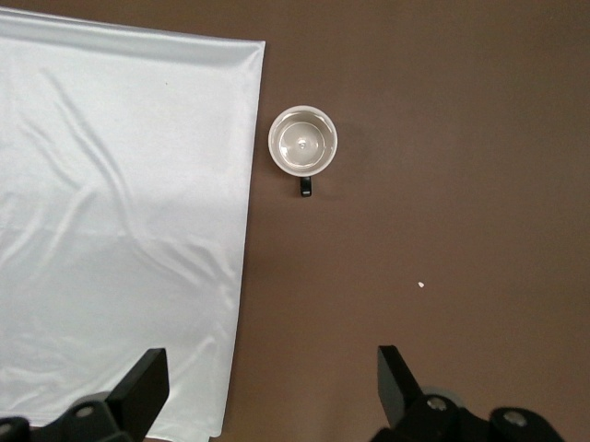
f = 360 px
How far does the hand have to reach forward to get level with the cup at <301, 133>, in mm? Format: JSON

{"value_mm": 420}

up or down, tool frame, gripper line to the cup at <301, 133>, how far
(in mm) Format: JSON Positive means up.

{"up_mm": 152}

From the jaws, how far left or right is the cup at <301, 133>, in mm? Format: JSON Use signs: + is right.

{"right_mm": 22}

